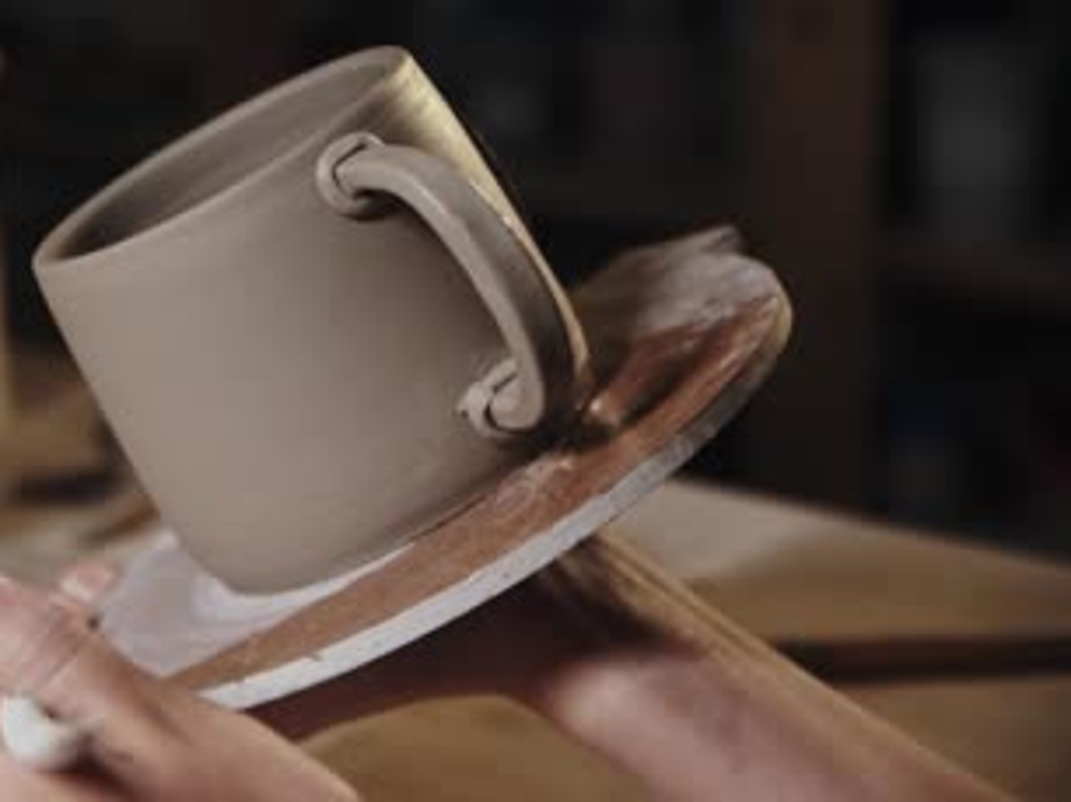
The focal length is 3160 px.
Q: what is distance of the unfired clay mug to the camera
(Unit: inches) Round it. Say it as you would aloud.
A: twenty-seven inches
Q: The cup handle near 488,271 is how far from the camera in inches? Round it. Say it as you would aloud.
A: twenty-six inches
Q: What's the depth to point 110,499 in inches? Round it. Say it as you would aloud.
A: thirty-eight inches
Q: Check whether point 281,285 lies at a greater depth than point 1069,611. Yes or no?
A: no
Q: If I'm looking through this camera, how far away is point 771,576 in inches? Round it. Say it as you would aloud.
A: thirty-five inches
Q: How far from point 281,285 is the cup handle near 488,271 in inches? Round it. Say it as you would aloud.
A: two inches
